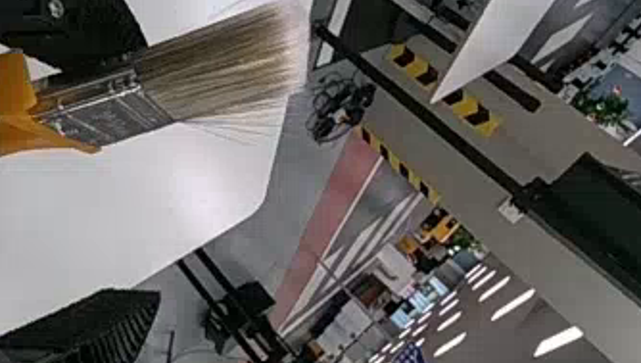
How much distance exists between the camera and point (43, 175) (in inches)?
16.46

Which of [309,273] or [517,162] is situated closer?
[517,162]

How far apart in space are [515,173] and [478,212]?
32.7 centimetres

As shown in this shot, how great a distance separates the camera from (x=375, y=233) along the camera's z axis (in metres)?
6.723

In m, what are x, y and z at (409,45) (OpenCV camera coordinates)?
(0.555, -0.853, 2.635)

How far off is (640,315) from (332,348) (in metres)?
6.944

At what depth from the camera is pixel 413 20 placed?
2.439m

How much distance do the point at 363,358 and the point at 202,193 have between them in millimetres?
8449

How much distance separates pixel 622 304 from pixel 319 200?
231.5cm

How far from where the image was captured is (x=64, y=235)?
50.4cm

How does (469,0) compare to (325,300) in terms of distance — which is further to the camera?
(325,300)

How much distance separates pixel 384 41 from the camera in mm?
2498

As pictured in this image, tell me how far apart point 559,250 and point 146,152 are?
2.432 meters

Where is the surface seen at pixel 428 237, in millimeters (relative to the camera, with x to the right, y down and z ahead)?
(2661, 1377, 10318)

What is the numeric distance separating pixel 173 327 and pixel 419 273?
783.2 centimetres

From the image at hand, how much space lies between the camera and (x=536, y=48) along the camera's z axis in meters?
5.953

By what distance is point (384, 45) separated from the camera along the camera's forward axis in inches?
100.01

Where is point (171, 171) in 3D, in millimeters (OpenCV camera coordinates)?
(-208, -13, 574)

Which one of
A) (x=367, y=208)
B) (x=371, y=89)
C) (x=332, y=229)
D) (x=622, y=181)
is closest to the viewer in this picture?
(x=622, y=181)

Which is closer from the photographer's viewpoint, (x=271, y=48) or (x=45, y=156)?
(x=271, y=48)

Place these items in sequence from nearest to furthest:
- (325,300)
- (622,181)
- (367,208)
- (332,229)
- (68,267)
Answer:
(68,267) < (622,181) < (332,229) < (367,208) < (325,300)

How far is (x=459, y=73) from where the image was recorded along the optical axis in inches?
49.48

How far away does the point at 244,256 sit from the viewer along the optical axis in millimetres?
3488
